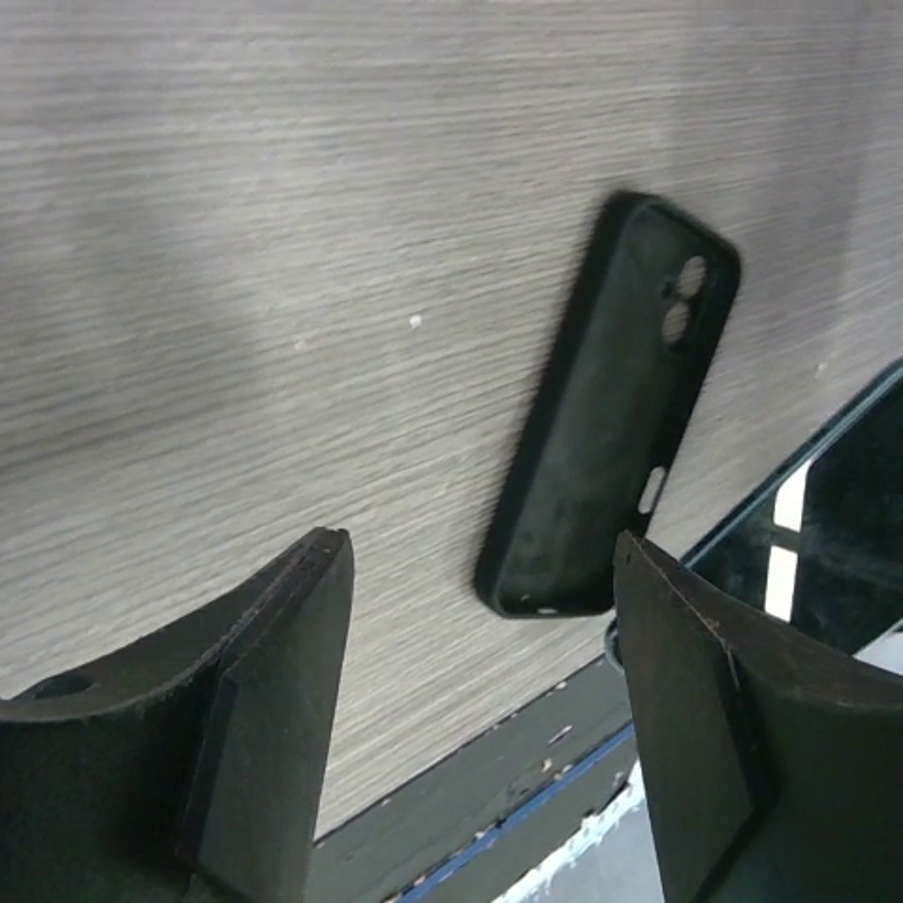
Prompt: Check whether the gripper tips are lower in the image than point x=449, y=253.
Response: Yes.

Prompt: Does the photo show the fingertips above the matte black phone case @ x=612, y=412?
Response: No.

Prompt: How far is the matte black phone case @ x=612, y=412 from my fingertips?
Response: It measures 132 millimeters.

